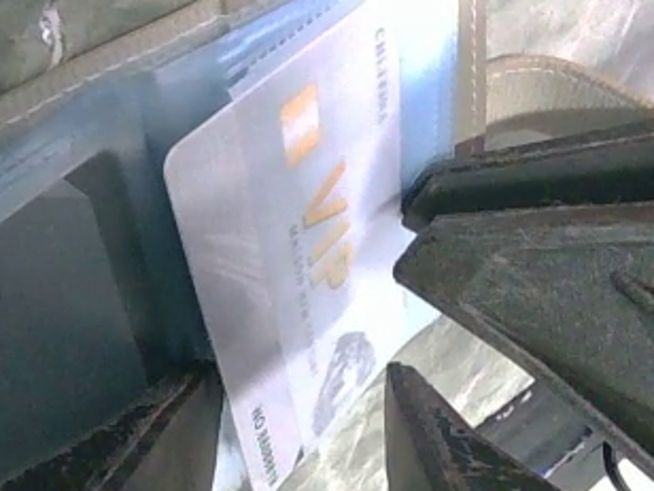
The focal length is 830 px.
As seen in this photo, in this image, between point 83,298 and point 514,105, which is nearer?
point 83,298

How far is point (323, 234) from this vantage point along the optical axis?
140 millimetres

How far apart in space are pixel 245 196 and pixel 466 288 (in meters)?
0.04

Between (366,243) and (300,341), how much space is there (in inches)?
0.88

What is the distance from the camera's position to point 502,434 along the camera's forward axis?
28.7 cm

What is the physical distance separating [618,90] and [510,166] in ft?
0.16

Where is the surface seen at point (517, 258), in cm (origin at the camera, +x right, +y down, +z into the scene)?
(3.2, 0.2, 13.8)

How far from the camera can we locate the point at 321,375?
0.544ft

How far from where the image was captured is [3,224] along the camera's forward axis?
0.311 feet

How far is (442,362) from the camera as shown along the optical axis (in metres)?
0.23

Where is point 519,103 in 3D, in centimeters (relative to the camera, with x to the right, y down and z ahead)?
(4.3, -3.2, 18.8)

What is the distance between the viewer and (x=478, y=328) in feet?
0.48

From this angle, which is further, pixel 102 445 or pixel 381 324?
pixel 381 324

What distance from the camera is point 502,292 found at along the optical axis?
14.2cm

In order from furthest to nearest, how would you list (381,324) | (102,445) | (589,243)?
1. (381,324)
2. (589,243)
3. (102,445)

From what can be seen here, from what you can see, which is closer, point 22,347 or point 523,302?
point 22,347

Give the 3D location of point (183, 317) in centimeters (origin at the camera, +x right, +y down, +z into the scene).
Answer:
(-2.1, 1.1, 12.5)

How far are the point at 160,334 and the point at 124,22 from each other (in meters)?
0.04

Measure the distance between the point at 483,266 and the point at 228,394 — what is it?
49 millimetres

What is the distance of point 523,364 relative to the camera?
0.484 ft

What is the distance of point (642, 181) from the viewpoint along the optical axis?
156mm

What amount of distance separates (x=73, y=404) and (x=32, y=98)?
42mm

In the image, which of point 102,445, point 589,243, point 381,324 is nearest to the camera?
point 102,445
